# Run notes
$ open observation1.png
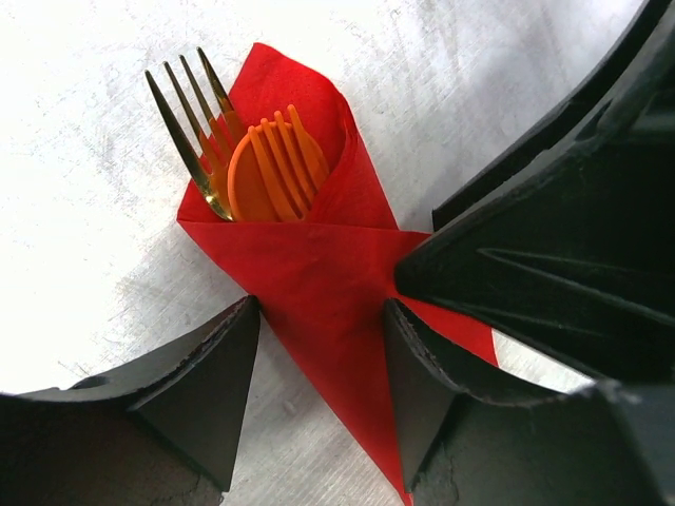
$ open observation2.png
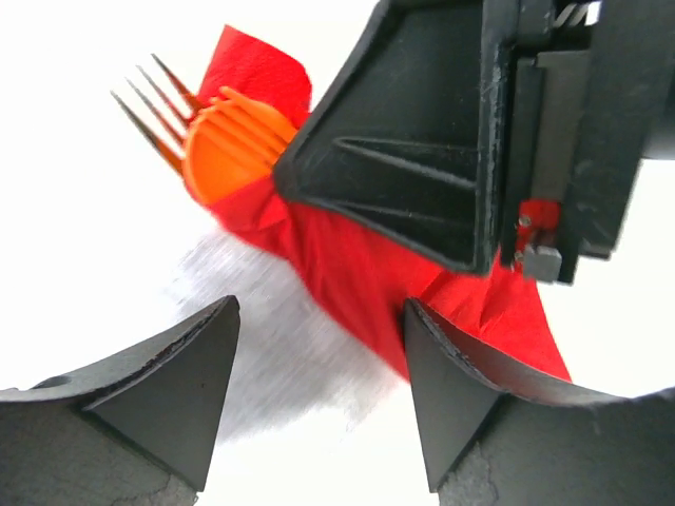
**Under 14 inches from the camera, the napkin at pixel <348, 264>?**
yes

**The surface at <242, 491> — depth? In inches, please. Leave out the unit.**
6.3

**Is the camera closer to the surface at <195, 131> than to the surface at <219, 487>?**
yes

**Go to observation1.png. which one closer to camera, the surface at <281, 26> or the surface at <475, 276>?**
surface at <475, 276>

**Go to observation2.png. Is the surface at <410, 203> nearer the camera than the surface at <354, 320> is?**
yes

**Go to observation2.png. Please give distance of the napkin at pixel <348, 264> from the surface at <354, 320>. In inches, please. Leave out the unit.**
0.9

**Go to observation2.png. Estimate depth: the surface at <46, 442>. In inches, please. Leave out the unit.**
2.1

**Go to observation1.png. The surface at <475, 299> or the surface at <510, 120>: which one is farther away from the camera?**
surface at <510, 120>

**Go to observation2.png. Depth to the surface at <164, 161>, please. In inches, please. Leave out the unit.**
5.9

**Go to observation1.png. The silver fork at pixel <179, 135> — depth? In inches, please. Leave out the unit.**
5.6

